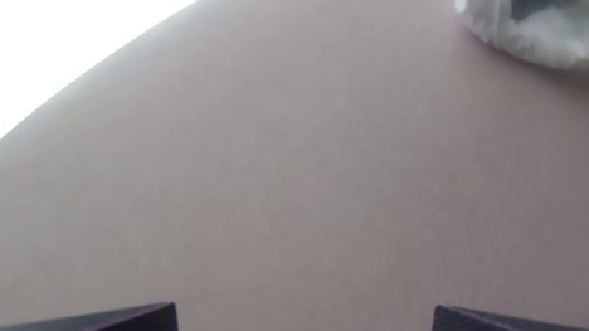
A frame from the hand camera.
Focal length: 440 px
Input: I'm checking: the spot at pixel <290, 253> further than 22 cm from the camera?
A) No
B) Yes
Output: B) Yes
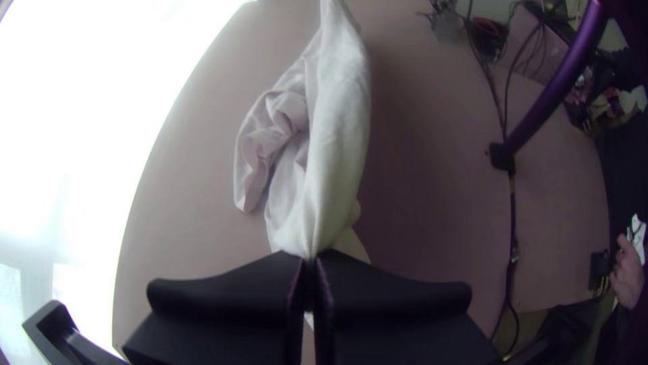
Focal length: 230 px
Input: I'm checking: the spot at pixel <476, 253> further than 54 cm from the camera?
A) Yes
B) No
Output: B) No
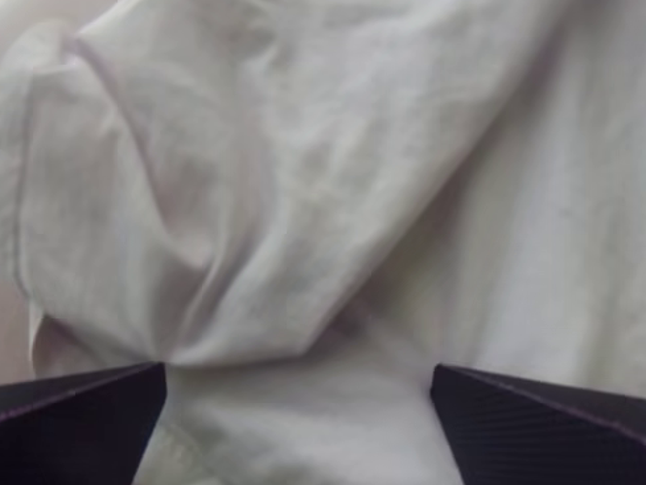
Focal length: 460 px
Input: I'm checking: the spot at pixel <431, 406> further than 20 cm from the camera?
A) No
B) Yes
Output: A) No
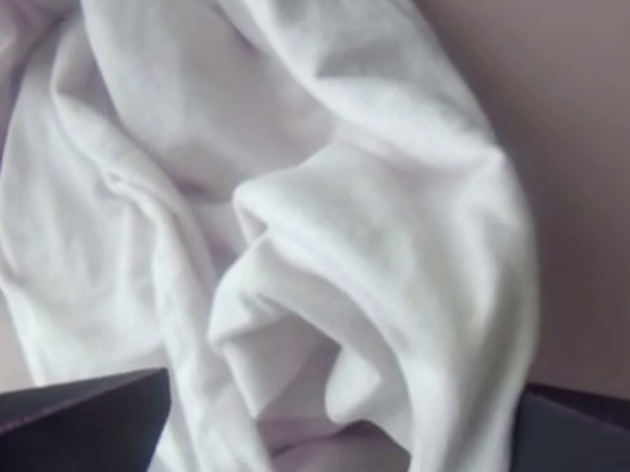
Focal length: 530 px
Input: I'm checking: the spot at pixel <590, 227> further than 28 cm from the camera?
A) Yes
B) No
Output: B) No
